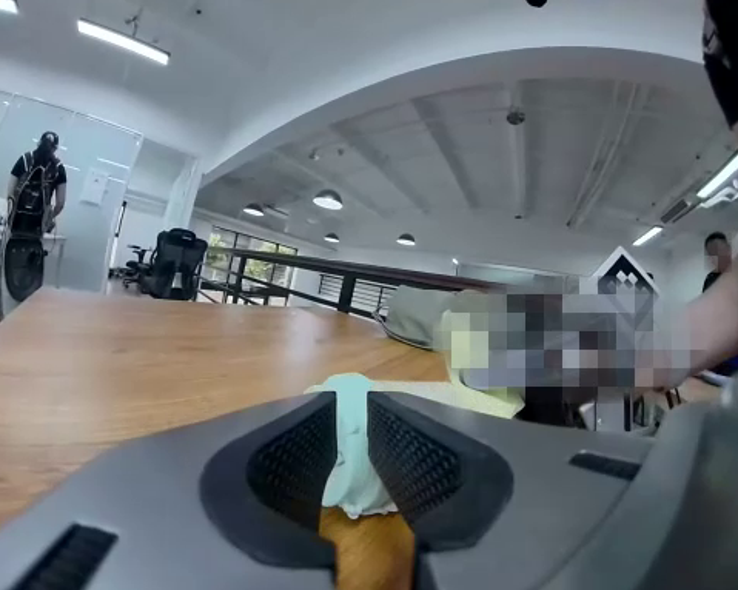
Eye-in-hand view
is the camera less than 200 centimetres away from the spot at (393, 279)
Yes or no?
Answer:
yes
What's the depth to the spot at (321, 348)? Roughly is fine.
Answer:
~48 centimetres
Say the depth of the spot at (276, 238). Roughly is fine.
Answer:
~643 centimetres
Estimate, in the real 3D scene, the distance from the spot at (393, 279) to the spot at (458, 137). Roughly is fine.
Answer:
~371 centimetres
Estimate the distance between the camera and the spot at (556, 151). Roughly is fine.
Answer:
~281 centimetres
